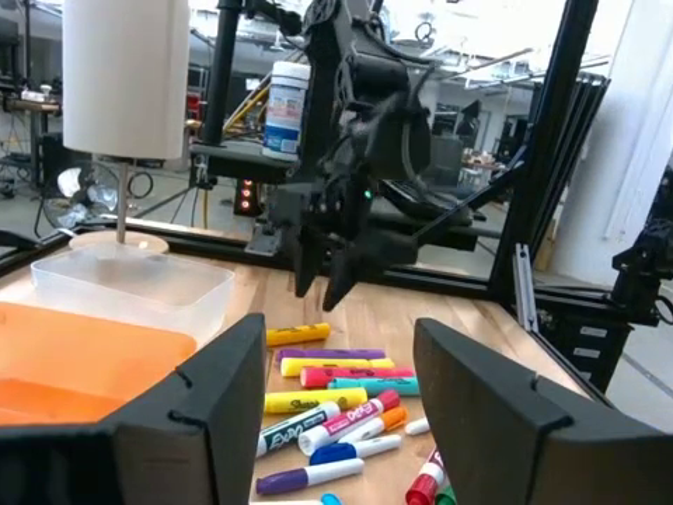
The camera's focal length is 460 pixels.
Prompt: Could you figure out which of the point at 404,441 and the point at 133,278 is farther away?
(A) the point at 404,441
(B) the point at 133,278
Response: (B)

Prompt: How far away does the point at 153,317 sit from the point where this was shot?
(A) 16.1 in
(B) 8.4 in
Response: (A)

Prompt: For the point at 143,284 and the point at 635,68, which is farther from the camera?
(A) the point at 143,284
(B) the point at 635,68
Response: (B)

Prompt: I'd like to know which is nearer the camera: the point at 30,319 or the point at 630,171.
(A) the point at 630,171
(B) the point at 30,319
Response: (B)

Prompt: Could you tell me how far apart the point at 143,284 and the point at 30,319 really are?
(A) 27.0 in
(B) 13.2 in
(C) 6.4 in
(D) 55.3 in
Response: (C)

